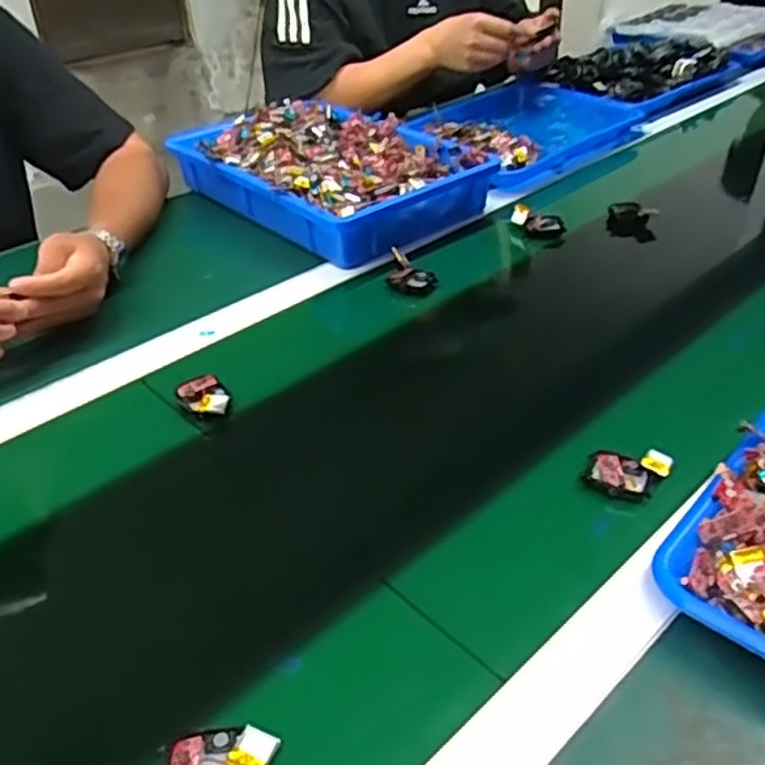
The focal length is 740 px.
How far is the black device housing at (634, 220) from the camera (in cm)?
87.9
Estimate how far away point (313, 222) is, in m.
0.884
